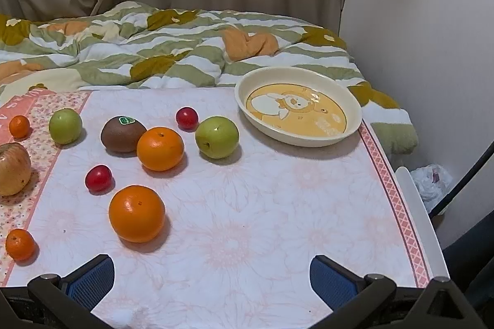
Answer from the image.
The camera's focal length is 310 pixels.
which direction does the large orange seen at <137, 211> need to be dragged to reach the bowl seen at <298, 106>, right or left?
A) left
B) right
B
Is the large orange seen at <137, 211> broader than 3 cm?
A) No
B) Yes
B
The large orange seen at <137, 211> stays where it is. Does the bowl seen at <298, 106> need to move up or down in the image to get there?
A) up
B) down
B
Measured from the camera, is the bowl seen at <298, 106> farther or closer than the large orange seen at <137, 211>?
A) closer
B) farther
B
